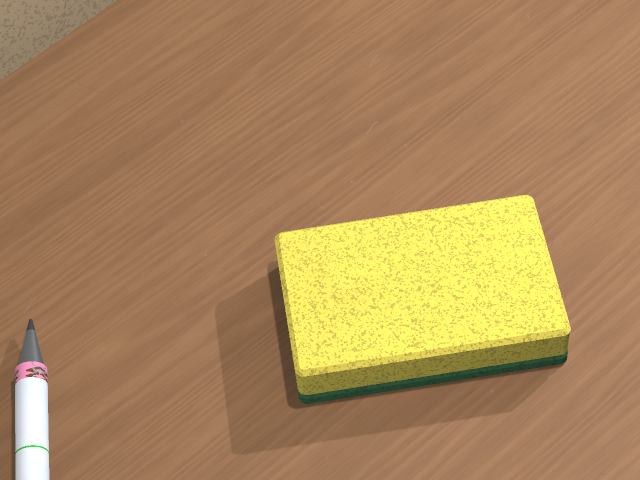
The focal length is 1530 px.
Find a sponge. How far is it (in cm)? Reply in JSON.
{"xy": [420, 299], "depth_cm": 60.8}
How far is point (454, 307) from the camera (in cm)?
60.5
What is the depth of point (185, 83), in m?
0.72
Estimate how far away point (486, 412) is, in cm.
60.3
